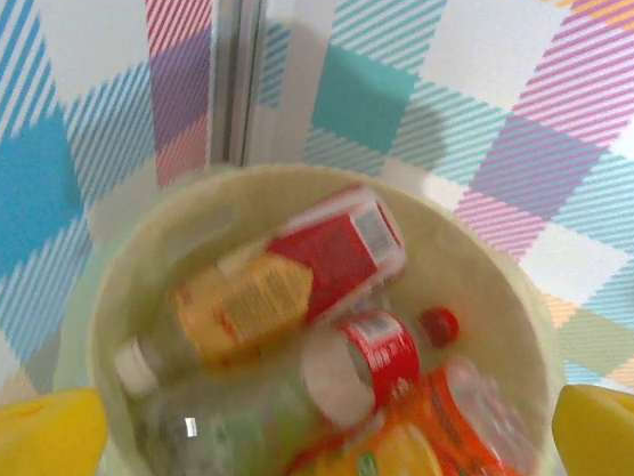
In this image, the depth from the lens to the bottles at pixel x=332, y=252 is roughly twenty-six centimetres.
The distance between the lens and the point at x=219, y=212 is thirty-three centimetres.
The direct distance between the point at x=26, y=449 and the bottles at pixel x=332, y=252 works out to twenty centimetres.
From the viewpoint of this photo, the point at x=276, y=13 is forty-one centimetres away.
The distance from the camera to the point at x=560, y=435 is nine centimetres.
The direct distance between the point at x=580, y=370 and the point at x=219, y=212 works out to forty-nine centimetres.
